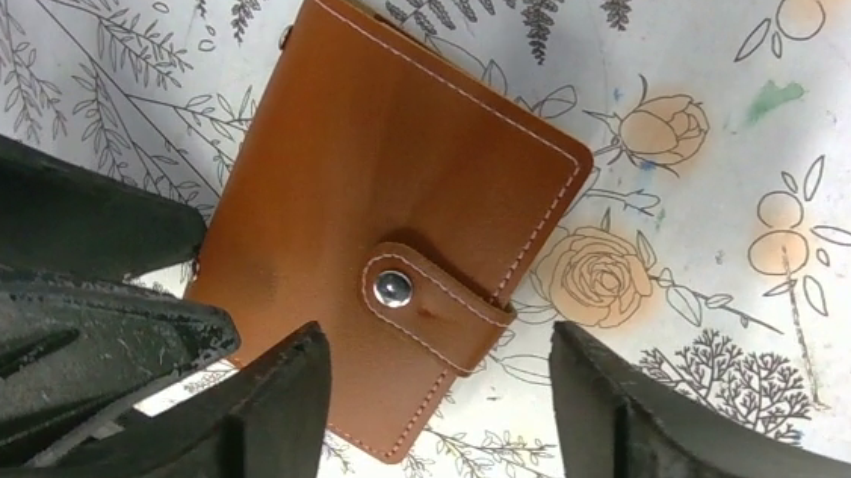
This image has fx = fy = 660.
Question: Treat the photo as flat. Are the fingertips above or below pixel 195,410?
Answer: Above.

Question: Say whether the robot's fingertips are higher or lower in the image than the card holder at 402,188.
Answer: Lower.

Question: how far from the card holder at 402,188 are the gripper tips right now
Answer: 3.7 centimetres.

